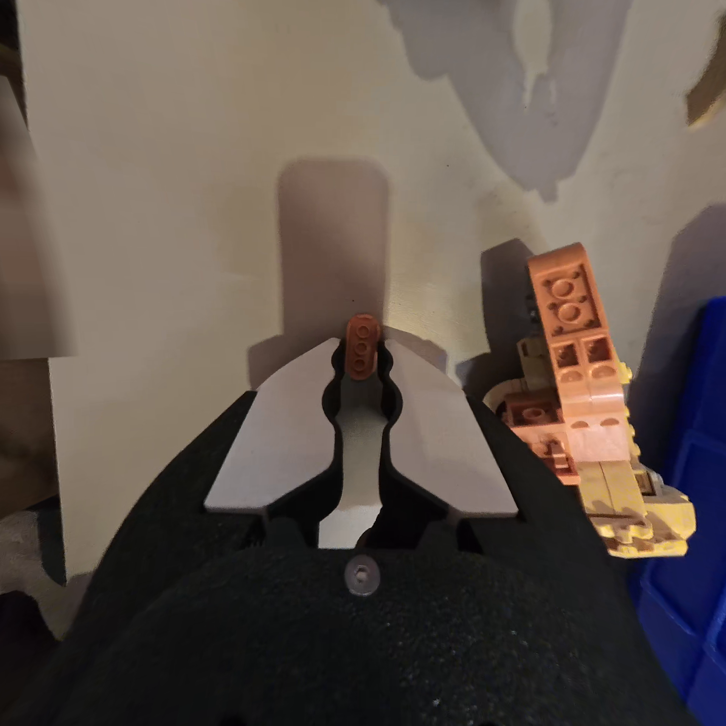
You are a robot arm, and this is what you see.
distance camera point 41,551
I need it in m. 0.246 m
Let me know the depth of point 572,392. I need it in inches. 3.8 in
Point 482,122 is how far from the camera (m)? 0.127 m
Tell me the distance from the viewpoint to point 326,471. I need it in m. 0.071 m
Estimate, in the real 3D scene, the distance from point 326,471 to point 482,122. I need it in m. 0.149 m
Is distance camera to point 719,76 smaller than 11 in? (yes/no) yes
